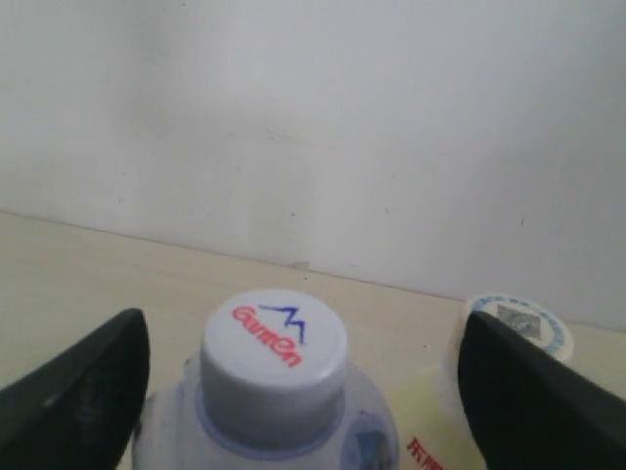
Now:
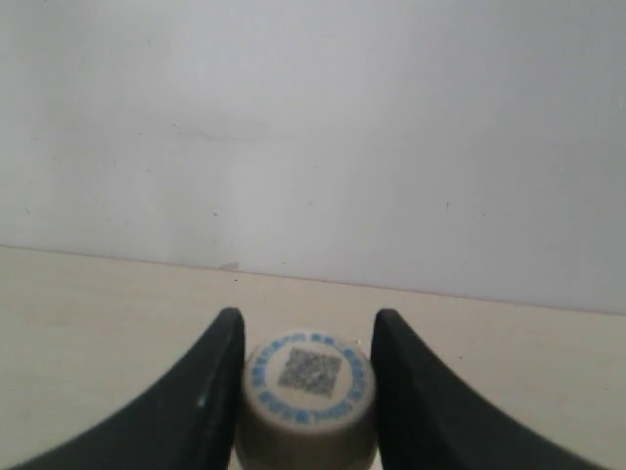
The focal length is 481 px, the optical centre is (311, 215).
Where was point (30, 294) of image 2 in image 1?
[121, 274]
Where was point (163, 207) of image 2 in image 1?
[245, 204]
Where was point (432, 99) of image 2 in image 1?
[519, 122]
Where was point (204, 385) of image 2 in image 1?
on the gripper
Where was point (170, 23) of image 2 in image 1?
[278, 36]
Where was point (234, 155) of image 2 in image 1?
[319, 161]
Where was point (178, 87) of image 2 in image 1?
[276, 95]
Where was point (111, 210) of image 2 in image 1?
[197, 203]
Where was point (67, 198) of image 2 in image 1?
[157, 188]
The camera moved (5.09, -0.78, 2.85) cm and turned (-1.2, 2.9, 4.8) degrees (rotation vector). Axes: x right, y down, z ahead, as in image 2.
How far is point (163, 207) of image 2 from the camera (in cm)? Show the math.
Same point in image 1: (245, 204)
Lens distortion: small
Corrected for the turn = (245, 204) rotated by (1.2, -2.9, -4.8) degrees = (219, 200)
Shift in x = 219 - 163 = 56 px
Pixels from centre = 219 - 311 = -92 px
Depth = (focal length * move right - pixels from centre * move ahead) / shift = (481 * 5.09 - (-92) * 2.85) / 56 = (2448.29 - (-262.2)) / 56 = 2710.49 / 56 = 48.4 cm
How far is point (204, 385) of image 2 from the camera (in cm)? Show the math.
Same point in image 1: it moves with the camera, so can't triangulate
Depth by eye ≈ 8.2 cm
